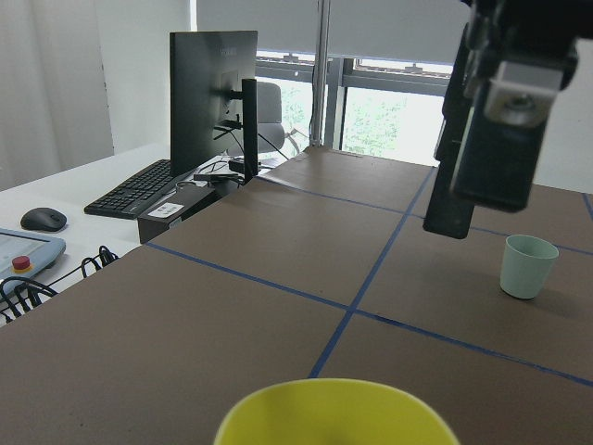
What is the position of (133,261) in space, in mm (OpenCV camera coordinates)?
(-277, 64, 732)

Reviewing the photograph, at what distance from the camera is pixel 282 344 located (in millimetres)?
569

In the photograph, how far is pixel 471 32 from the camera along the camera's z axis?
17.0cm

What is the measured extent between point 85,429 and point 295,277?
0.371 meters

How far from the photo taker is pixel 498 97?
0.138m

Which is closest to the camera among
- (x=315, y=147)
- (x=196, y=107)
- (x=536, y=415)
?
(x=536, y=415)

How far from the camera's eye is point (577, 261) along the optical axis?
0.819m

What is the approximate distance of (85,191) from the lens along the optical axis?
4.050 ft

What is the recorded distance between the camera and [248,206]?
0.968m

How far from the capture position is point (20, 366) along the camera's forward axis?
1.669 ft

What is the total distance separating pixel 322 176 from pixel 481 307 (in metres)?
0.598

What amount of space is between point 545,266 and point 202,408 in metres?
0.549

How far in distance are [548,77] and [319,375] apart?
0.457 meters

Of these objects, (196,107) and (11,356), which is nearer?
(11,356)

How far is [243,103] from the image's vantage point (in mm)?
1201

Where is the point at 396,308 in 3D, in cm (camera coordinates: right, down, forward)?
(15.1, 12.8, 65.5)

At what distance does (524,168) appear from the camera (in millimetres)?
142

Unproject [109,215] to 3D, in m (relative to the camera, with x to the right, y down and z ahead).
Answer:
(-0.473, -0.022, 1.088)

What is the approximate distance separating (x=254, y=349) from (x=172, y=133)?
0.610 meters

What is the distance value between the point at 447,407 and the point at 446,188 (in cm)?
35.6

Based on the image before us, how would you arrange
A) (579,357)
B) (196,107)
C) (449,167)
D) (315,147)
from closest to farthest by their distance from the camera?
1. (449,167)
2. (579,357)
3. (196,107)
4. (315,147)

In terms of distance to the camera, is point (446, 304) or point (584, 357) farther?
point (446, 304)
